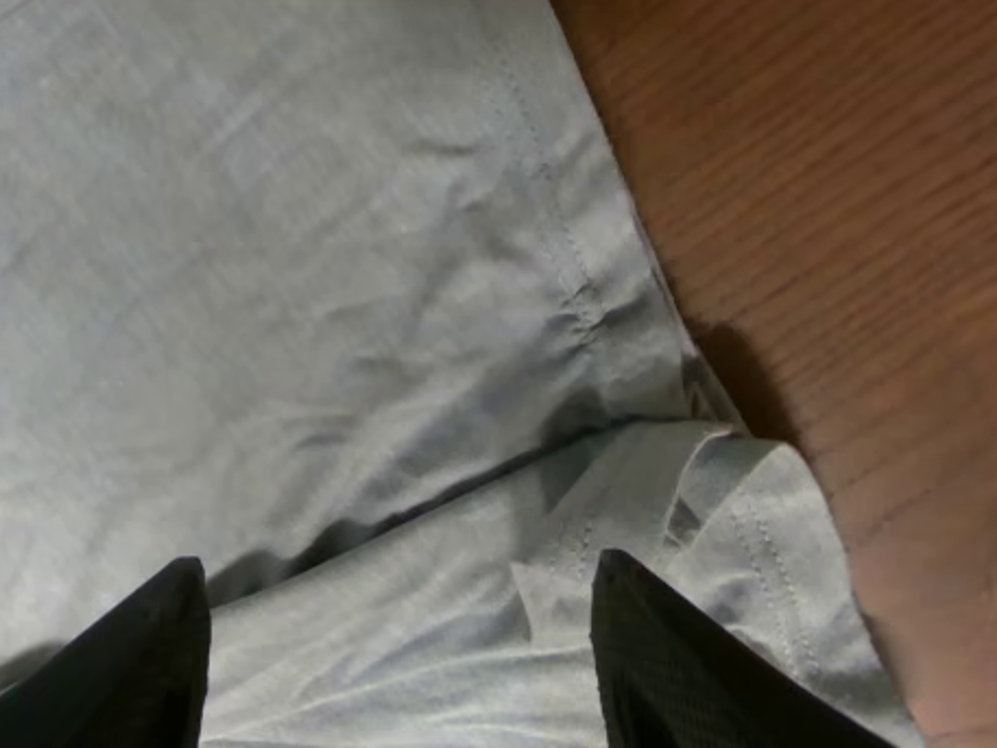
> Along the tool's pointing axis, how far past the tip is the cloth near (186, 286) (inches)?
4 in
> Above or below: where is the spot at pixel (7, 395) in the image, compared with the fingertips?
Above
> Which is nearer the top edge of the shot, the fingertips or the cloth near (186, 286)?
The cloth near (186, 286)
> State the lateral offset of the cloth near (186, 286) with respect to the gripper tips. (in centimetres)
Left by 6 cm
